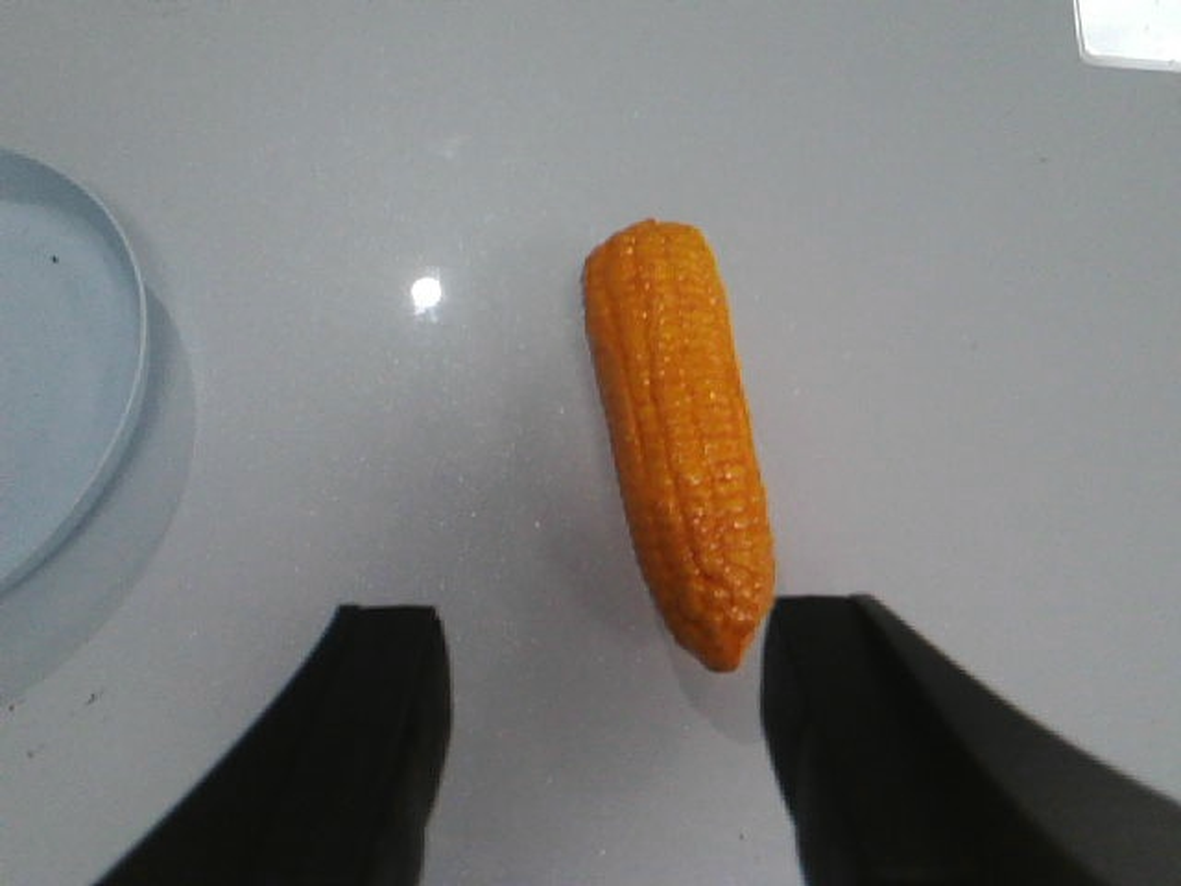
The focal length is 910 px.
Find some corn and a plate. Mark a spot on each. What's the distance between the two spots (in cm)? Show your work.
Corn: pixel (657, 314), depth ~ 26.4 cm
Plate: pixel (71, 287), depth ~ 32.3 cm
Offset in the image plane ~ 20.3 cm
Depth offset = 32.3 - 26.4 = 5.9 cm
Distance = sqrt(offset in the image plane**2 + depth offset**2) = sqrt(20.3**2 + 5.9**2) = 21.1 cm
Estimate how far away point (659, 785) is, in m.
0.257
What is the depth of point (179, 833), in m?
0.073
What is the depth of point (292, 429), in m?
0.300
